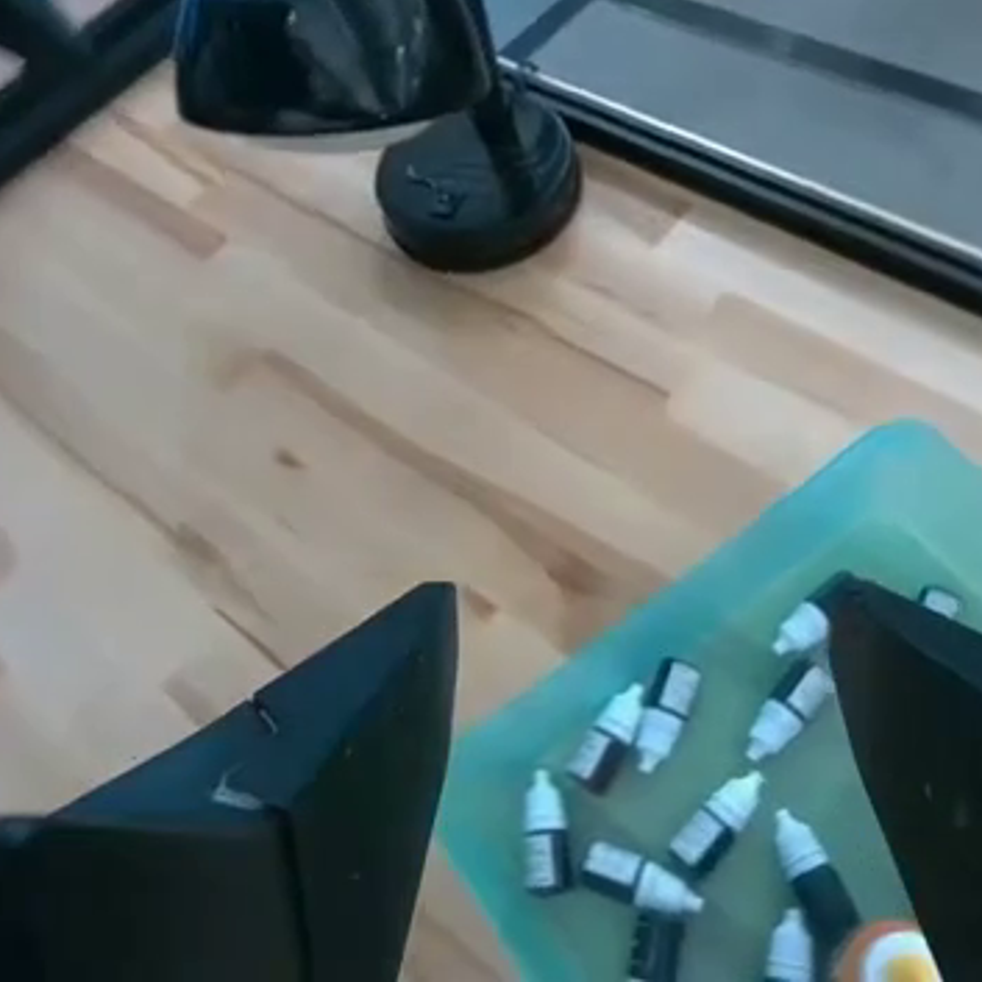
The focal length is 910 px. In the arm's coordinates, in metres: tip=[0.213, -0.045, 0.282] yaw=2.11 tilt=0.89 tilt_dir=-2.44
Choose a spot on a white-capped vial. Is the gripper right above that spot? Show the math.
White-capped vial: pixel (702, 841)
Spot straight below the gripper: (750, 880)
Offset right in the image ≈ -0.018 m
Offset up in the image ≈ 0.014 m
Image right, in the arm's axes = (cos(yaw), sin(yaw)) = (cos(2.11), sin(2.11)) = (-0.513, 0.858)
Image up, in the arm's axes = (-sin(yaw), cos(yaw)) = (-0.858, -0.513)
Move = offset right × image right + offset up × image up = -0.018 × (-0.513, 0.858) + 0.014 × (-0.858, -0.513) = (-0.003, -0.023) m
Goal = tip + move = (0.213, -0.045) + (-0.003, -0.023) = (0.210, -0.068) m
Distance to move = √((-0.003)² + (-0.023)²) = 0.023 m
Lined up (within 0.02 m)? 0.023 ≥ 0.02, so no
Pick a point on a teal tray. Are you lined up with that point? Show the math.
Teal tray: pixel (899, 518)
Spot straight below the gripper: (750, 880)
Offset right in the image ≈ 0.083 m
Offset up in the image ≈ 0.157 m
Image right, in the arm's axes = (cos(yaw), sin(yaw)) = (cos(2.11), sin(2.11)) = (-0.513, 0.858)
Image up, in the arm's axes = (-sin(yaw), cos(yaw)) = (-0.858, -0.513)
Move = offset right × image right + offset up × image up = 0.083 × (-0.513, 0.858) + 0.157 × (-0.858, -0.513) = (-0.177, -0.009) m
Goal = tip + move = (0.213, -0.045) + (-0.177, -0.009) = (0.036, -0.054) m
Distance to move = √((-0.177)² + (-0.009)²) = 0.177 m
Lined up (within 0.02 m)? 0.177 ≥ 0.02, so no
